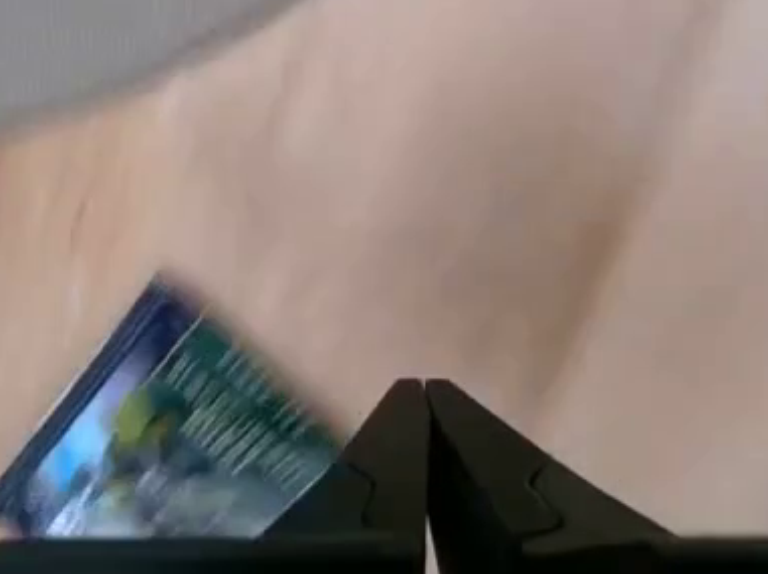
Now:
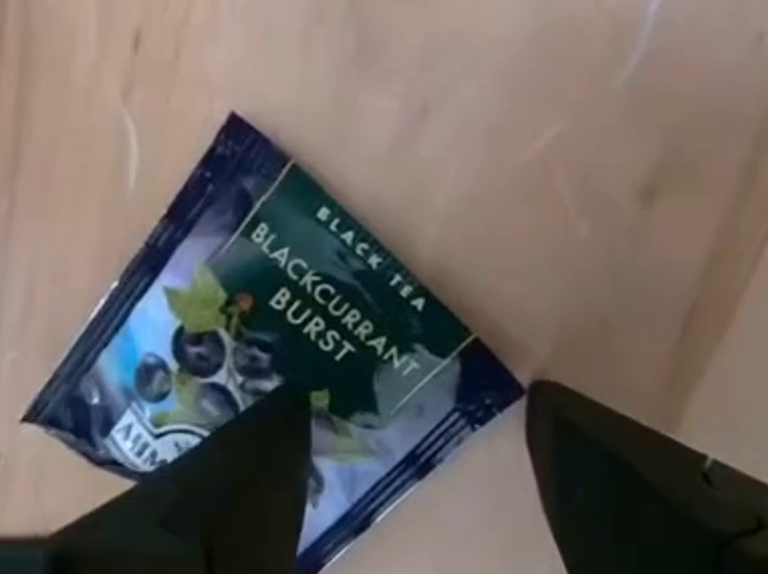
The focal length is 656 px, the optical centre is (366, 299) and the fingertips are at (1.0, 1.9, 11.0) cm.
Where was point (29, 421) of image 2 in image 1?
out of view
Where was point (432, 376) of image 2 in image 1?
[314, 479]
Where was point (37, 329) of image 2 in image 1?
out of view
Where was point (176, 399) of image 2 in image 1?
[109, 498]
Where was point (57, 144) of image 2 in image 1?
[12, 287]
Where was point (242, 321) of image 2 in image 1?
[166, 433]
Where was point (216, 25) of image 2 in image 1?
[146, 206]
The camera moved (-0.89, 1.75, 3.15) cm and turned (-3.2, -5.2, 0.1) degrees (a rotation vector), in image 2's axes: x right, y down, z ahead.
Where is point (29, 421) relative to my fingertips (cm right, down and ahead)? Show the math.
Match in image 1: out of view, so can't triangulate
Depth ≈ 13.1 cm
Right of the camera = (x − centre x) × depth / focal length = (29 − 366) × 13.1 / 656 = -6.7 cm
Down from the camera = (y − centre y) × depth / focal length = (421 − 299) × 13.1 / 656 = 2.4 cm
Offset = (right, down, depth) − fingertips = (-6.7, 2.4, 13.1) − (1.0, 1.9, 11.0) = (-7.7, 0.5, 2.1) cm
Is that point where the fingertips would close? no
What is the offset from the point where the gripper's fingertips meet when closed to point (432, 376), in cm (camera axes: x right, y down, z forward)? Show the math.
Match in image 1: (314, 479)
Lens distortion: small
Corrected for the turn = (314, 479) rotated by (3.2, 5.2, -0.1) degrees = (374, 440)
Parallax in y = 440 − 376 = 64 px
Pixels from centre = 440 − 299 = 141 px
Depth = (focal length × move down − pixels from centre × move ahead) / parallax = (656 × 1.75 − 141 × 3.15) / 64 = (1148 − 444.15) / 64 = 703.85 / 64 = 11.0 cm
Right of the camera = (x − centre x) × depth / focal length = (432 − 366) × 11.0 / 656 = 1.1 cm
Down from the camera = (y − centre y) × depth / focal length = (376 − 299) × 11.0 / 656 = 1.3 cm
Offset = (right, down, depth) − fingertips = (1.1, 1.3, 11.0) − (1.0, 1.9, 11.0) = (0.1, -0.6, 0.0) cm
Is that point where the fingertips would close? yes
